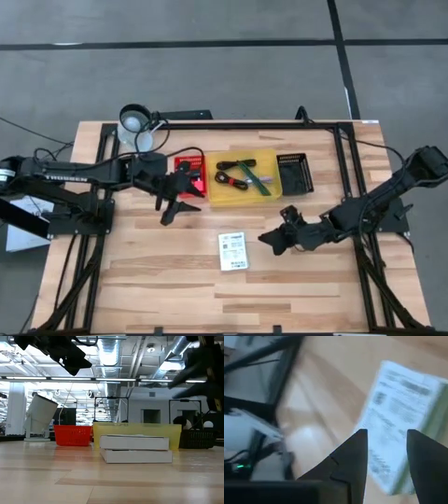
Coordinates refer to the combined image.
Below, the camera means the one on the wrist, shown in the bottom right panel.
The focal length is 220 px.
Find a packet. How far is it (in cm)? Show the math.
Pixel: (410, 421)
Opposite edges: (379, 484), (422, 373)
Apparent span = sqrt((422 - 379)**2 + (484 - 373)**2) = 119 px
True span ~ 11.5 cm
Depth = focal length * true span / apparent span = 220 * 11.5 / 119 = 21.3 cm
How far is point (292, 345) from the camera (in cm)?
57.6
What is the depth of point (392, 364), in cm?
23.4
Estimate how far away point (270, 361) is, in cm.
63.2
